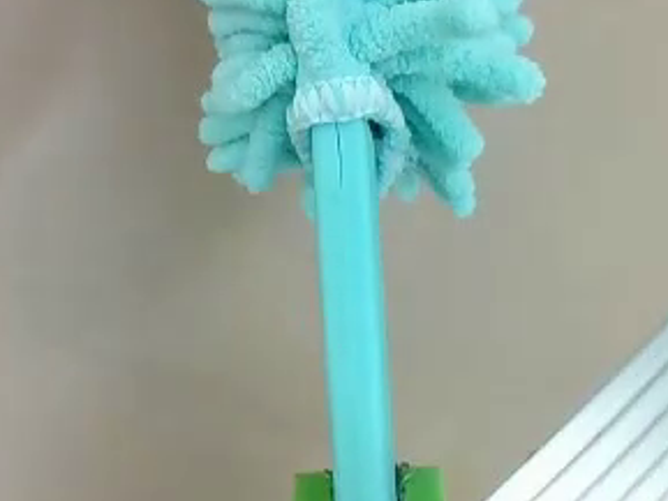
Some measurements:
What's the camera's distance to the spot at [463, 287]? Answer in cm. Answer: The depth is 47.6cm.
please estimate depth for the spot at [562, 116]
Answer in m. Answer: Looks like 0.489m.
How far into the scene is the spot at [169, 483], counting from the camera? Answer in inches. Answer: That's 17.4in.
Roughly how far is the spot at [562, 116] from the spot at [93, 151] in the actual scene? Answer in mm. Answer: They're about 272mm apart.
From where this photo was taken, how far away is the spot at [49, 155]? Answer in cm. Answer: 42.9cm from the camera.
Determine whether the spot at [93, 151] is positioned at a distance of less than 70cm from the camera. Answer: Yes
